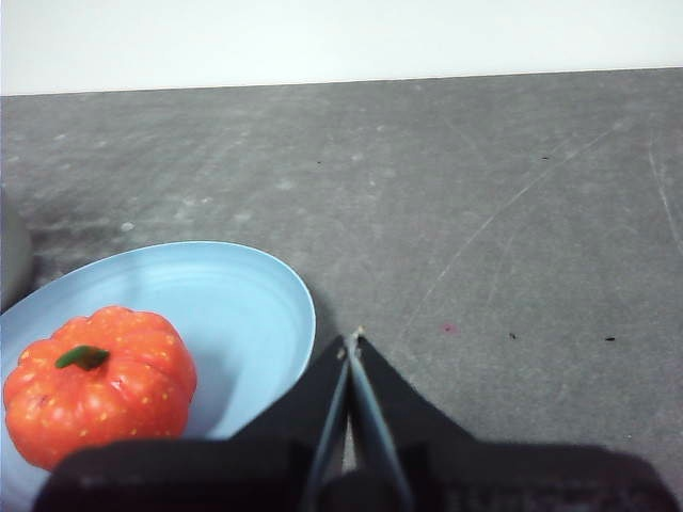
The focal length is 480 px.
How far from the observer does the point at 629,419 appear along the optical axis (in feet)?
0.767

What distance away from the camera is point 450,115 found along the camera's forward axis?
583 mm

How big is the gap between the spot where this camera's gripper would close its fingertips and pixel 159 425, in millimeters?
110

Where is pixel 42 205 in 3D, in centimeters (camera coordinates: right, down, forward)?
(-30.1, -4.8, 47.3)

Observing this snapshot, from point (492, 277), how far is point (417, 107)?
35.5 centimetres

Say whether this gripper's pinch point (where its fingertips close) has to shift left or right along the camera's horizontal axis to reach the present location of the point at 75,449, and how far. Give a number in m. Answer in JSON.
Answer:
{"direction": "left", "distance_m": 0.104}

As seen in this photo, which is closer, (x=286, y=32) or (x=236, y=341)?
(x=236, y=341)

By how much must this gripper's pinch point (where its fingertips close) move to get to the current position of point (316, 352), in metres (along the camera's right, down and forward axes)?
(-0.020, 0.033, 0.154)

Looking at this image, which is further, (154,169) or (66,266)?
(154,169)

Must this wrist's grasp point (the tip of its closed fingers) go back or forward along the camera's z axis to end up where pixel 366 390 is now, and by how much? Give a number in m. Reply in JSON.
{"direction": "back", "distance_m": 0.038}

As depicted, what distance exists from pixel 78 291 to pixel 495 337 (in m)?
0.273

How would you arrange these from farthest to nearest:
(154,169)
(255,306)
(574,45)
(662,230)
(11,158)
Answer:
(574,45)
(11,158)
(154,169)
(662,230)
(255,306)

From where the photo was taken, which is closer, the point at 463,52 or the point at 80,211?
the point at 80,211

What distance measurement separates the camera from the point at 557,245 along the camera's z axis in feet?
1.152

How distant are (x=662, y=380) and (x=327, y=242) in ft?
0.768

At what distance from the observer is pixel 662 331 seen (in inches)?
10.91

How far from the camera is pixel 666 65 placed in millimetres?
671

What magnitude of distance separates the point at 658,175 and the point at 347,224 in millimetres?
275

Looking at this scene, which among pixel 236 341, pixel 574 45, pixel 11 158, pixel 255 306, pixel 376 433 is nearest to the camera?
pixel 376 433

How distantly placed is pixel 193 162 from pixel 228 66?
0.305 metres

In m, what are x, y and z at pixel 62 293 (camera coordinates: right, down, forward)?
(-0.191, 0.026, 0.321)

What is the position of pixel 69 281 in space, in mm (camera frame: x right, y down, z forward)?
(-188, 18, 325)

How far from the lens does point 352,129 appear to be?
0.573m

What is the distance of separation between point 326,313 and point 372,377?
0.702 feet

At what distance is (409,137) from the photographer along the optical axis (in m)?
0.540

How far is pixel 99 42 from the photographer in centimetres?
76.7

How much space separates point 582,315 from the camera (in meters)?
0.293
